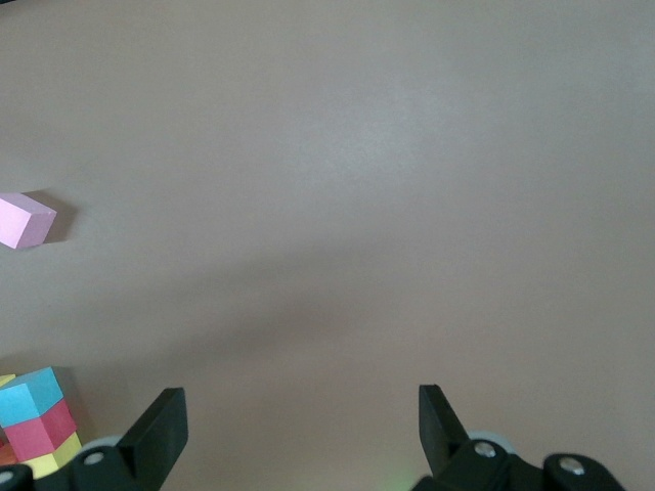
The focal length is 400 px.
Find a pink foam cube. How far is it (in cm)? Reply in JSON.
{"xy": [26, 219], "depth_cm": 56.2}
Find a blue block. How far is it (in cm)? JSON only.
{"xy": [31, 394], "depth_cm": 60.8}
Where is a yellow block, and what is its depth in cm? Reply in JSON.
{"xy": [67, 449], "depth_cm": 64.6}
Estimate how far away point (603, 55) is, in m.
0.608
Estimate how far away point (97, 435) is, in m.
0.675
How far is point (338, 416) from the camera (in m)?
0.680
